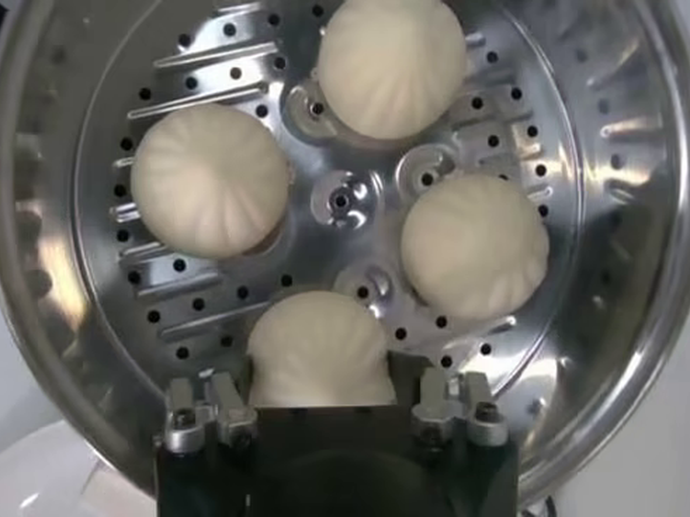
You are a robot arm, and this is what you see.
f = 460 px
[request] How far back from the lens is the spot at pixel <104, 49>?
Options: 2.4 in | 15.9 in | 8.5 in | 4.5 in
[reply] 8.5 in
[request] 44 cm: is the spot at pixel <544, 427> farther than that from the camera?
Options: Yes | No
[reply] No
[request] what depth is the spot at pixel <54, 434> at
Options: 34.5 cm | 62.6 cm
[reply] 34.5 cm
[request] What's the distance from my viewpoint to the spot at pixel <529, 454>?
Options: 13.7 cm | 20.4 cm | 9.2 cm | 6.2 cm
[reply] 20.4 cm
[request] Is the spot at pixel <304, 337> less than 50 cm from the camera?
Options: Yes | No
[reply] Yes
